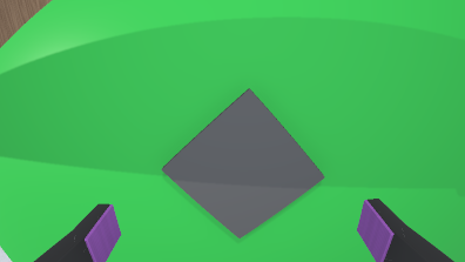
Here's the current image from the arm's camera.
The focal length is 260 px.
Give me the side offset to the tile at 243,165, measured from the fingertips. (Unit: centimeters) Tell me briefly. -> Something like 0.4 centimeters to the right.
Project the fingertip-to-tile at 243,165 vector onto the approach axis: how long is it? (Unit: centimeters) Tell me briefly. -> Close to 7.2 centimeters.
